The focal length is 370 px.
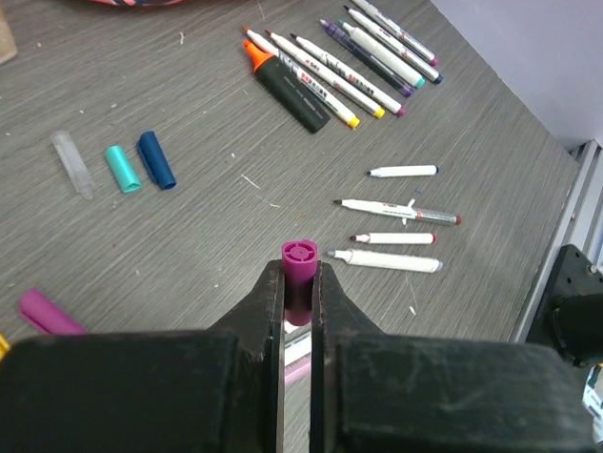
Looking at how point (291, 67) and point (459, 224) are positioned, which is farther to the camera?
point (459, 224)

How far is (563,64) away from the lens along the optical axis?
48.8 centimetres

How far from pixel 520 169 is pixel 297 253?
416mm

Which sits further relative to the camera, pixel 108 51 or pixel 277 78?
pixel 277 78

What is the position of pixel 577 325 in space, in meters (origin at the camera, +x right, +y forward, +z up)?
(0.252, 0.336, -0.091)

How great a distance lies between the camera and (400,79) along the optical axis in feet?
1.292

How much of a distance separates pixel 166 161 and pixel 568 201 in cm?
46.8

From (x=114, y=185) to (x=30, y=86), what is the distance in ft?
0.286

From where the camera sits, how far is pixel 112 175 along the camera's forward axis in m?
0.251

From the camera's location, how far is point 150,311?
0.765 ft

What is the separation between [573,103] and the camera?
51.2 cm

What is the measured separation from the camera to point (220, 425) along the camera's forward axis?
0.032 m

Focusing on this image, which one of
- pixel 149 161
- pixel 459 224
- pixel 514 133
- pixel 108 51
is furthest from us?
pixel 514 133

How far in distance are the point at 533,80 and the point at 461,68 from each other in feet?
0.463

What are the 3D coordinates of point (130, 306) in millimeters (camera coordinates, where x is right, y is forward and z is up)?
(-106, 229, -50)

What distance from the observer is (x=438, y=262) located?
0.326 meters

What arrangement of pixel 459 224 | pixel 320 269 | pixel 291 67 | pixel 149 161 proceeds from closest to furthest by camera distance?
pixel 320 269, pixel 149 161, pixel 291 67, pixel 459 224

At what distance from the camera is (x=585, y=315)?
1.095ft

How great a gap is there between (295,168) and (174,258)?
0.123 m

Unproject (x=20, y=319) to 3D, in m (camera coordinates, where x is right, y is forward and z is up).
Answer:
(-0.157, 0.206, -0.052)

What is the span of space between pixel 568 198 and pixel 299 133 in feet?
1.189

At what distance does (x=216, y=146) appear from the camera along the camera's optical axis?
289mm

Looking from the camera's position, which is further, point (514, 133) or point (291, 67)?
point (514, 133)
